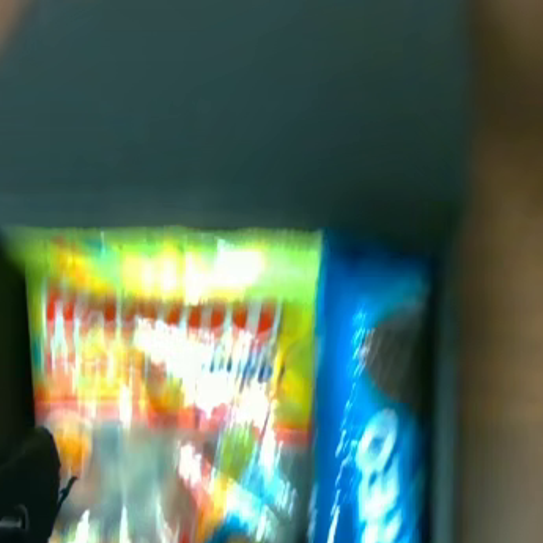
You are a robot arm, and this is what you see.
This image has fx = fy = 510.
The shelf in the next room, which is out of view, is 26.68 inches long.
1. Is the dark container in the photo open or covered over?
The dark container is open, so the packets inside can be seen.
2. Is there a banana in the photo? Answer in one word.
No
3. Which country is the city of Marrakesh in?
Marrakesh is in Morocco.
4. Determine whether the Oreo packet at [381, 425] is positioned to the right of the gripper in the frame.
Yes
5. Is the Haribo packet at [169, 392] leftwards compared to the claw?
Yes
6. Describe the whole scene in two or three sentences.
A blurry close-up looks into a dark container holding shiny, colourful packaging. One side is a busy mix of green, yellow and red, and next to it is a blue packet with white lettering. A brown surface shows along the right edge of the photo.
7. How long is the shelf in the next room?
The shelf in the next room is 26.68 inches long.
